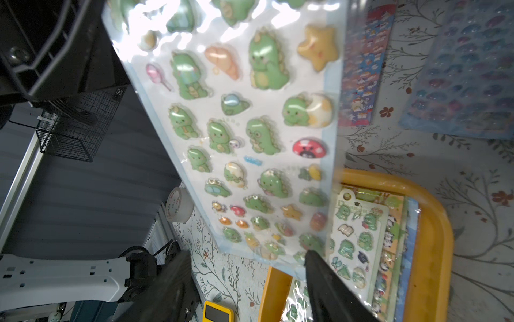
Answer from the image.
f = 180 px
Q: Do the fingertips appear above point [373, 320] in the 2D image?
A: Yes.
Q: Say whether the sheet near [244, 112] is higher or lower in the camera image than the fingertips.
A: In the camera image, the sheet near [244, 112] appears higher than the fingertips.
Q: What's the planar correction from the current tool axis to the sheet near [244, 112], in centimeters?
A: The sideways and vertical offset from the gripper's axis to the sheet near [244, 112] is 0.3 centimeters left and 7.0 centimeters up.
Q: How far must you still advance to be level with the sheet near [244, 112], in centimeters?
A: Projected onto the approach axis, the distance from the fingertips to the sheet near [244, 112] comes to 1.5 centimeters.
